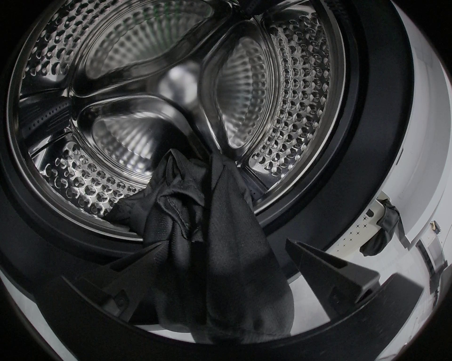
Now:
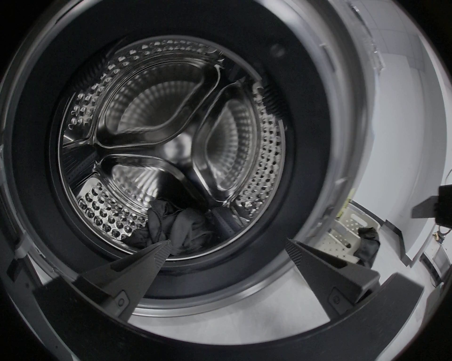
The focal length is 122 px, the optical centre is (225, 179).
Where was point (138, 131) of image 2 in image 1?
[125, 67]
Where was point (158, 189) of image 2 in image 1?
[152, 147]
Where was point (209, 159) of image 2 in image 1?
[219, 105]
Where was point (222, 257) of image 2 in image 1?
[263, 225]
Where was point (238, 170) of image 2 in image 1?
[253, 121]
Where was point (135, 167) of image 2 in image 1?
[122, 117]
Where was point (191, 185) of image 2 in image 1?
[196, 138]
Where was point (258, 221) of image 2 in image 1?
[314, 165]
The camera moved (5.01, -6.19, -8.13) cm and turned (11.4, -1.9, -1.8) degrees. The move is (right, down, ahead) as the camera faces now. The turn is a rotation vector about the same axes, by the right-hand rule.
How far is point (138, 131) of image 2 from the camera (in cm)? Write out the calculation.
In image 1: (125, 67)
Lens distortion: too large to triangulate
Depth by eye ≈ 26.3 cm
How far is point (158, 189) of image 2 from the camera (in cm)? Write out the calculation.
In image 1: (152, 147)
Lens distortion: too large to triangulate
Depth by eye ≈ 34.1 cm
